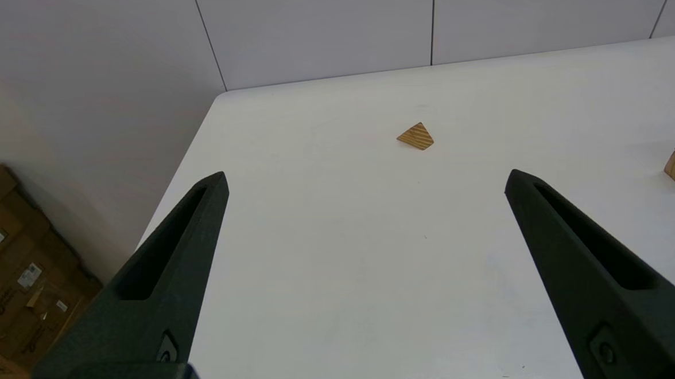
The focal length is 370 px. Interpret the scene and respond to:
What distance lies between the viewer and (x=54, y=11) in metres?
0.639

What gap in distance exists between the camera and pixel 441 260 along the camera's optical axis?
1.154ft

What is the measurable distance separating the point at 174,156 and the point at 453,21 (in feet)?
2.112

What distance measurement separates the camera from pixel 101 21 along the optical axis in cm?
65.0

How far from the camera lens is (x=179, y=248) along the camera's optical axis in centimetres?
8.5

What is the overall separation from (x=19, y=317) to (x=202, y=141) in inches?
31.31

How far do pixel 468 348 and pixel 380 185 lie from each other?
0.717 feet

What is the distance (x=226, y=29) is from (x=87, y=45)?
0.255 meters

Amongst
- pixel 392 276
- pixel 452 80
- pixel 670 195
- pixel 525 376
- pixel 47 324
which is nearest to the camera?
pixel 525 376

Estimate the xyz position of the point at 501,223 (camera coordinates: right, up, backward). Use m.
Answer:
(0.170, -0.035, -0.377)

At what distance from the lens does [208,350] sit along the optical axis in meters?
0.310

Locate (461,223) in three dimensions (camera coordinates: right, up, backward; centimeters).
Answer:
(13.0, -3.6, -38.5)

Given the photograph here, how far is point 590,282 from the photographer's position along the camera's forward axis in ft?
0.259

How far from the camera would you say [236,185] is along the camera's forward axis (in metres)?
0.488

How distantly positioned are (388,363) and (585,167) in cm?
33.5

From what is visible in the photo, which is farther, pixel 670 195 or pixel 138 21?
pixel 138 21

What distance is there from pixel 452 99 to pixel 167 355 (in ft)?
1.952

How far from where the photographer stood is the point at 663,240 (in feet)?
1.098

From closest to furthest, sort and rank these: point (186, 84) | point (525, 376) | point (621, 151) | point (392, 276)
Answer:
1. point (525, 376)
2. point (392, 276)
3. point (621, 151)
4. point (186, 84)

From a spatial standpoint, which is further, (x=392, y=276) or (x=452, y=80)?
(x=452, y=80)

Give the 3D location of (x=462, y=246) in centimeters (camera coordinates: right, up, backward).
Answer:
(12.3, -5.7, -36.1)

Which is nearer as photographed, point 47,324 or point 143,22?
point 143,22

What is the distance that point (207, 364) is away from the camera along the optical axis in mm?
300
